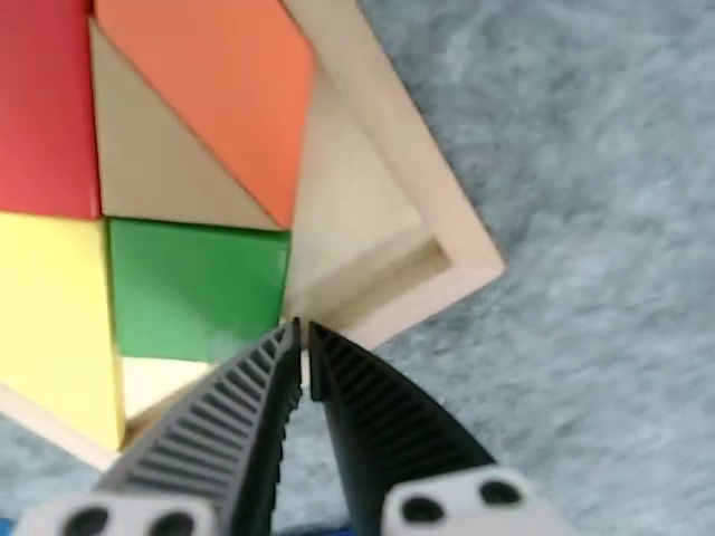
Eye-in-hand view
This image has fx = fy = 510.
Measured from the camera, pixel 31,270 is 10 cm away.
Of pixel 563,442 and pixel 358,58, the more remote from the camera is pixel 563,442.
As the crow flies, pixel 449,444 to pixel 358,58 is 6 cm.
The camera sees pixel 449,444 at a depth of 9 cm.
Straight-line distance, pixel 465,188 to pixel 31,270: 8 cm.
